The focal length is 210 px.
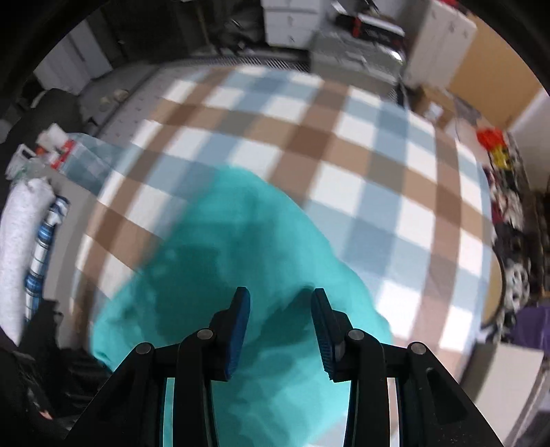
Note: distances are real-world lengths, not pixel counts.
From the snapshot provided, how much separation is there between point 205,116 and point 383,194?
12.70 inches

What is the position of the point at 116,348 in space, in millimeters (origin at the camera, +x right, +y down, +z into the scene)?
(-175, 118, 153)

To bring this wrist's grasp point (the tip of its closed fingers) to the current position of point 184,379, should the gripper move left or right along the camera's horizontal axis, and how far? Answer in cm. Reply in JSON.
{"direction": "left", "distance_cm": 3.1}

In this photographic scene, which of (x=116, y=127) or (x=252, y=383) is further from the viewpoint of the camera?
(x=116, y=127)

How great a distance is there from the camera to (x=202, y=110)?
12.66 inches

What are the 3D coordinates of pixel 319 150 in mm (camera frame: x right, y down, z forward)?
(59, -132, 294)

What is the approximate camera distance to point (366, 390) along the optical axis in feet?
0.156

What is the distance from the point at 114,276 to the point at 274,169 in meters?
0.285

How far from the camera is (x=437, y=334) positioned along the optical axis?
0.214m

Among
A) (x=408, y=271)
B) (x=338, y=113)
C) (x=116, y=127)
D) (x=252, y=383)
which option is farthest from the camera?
(x=116, y=127)

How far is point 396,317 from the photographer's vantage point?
224 mm

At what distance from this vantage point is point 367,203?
270 mm

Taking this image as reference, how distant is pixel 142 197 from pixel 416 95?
1.273 m

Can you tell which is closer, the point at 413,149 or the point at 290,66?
the point at 413,149

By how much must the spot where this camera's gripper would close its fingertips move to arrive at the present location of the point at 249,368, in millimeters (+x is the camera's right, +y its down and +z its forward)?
(-23, 56, 2)

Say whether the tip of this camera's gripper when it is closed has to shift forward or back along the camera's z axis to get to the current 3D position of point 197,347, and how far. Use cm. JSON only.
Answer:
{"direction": "back", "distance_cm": 6.2}

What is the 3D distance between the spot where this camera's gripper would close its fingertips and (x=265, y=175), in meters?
0.196

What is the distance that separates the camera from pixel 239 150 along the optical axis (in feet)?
0.967

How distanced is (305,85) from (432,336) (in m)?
0.481

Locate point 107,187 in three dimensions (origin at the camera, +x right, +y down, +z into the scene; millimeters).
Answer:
(-308, -91, 277)

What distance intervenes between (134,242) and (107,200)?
112 millimetres

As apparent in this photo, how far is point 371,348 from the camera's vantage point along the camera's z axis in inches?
2.59

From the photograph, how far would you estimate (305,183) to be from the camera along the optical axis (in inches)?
10.95

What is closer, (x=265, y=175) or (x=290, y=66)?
(x=265, y=175)

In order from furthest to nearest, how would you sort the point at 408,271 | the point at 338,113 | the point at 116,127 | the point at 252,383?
the point at 116,127 → the point at 338,113 → the point at 408,271 → the point at 252,383

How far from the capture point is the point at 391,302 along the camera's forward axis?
0.756 ft

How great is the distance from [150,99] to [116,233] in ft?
4.180
